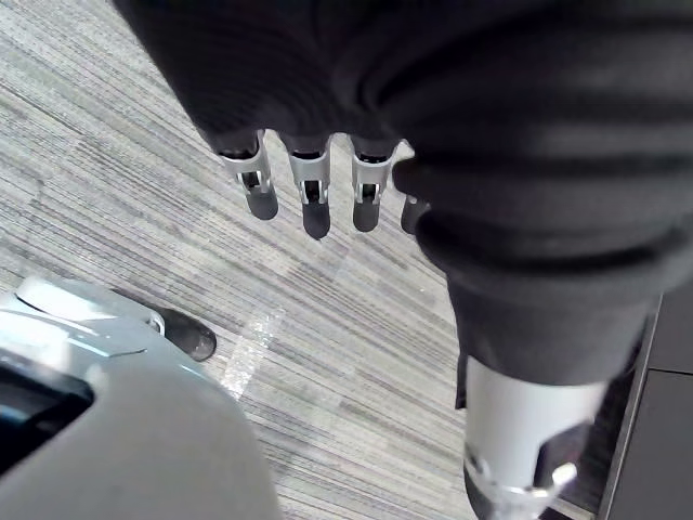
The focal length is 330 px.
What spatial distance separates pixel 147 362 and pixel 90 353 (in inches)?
1.29

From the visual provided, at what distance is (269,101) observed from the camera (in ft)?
0.209

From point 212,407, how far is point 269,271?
405mm

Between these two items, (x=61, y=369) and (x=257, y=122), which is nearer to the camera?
(x=257, y=122)

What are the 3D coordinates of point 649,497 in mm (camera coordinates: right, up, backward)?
(518, -400, -568)

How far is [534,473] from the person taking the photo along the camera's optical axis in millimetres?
76

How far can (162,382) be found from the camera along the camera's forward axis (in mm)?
203

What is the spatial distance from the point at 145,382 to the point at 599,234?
0.743 ft

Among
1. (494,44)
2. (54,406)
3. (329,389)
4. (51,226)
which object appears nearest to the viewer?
(494,44)

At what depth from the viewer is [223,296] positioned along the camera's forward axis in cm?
58.2

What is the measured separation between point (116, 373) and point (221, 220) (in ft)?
1.419

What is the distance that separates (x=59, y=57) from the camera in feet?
1.635

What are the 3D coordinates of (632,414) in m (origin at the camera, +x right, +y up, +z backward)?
(0.538, -0.278, -0.633)

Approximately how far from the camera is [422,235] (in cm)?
6.2

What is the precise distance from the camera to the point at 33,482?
0.252ft

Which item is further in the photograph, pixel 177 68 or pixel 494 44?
pixel 177 68

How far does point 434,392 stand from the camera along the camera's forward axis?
30.09 inches
